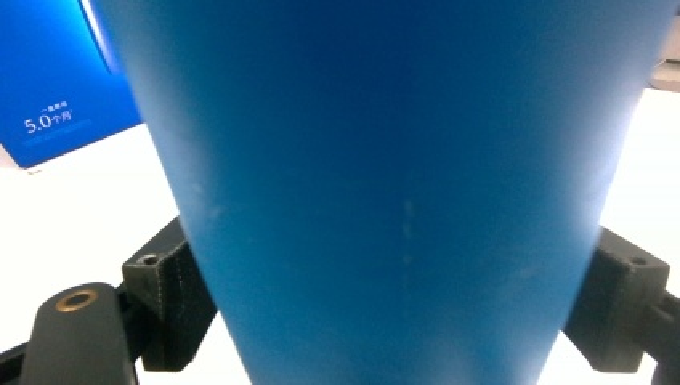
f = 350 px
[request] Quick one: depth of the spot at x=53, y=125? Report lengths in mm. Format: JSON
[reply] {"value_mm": 283}
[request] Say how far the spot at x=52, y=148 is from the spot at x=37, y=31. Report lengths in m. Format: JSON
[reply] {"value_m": 0.090}
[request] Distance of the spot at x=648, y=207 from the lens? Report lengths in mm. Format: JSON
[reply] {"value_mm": 188}
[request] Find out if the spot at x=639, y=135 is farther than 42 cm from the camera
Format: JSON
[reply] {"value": false}
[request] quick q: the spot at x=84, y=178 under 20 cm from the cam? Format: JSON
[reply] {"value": false}
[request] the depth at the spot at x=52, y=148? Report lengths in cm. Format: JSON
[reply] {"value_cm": 28.8}
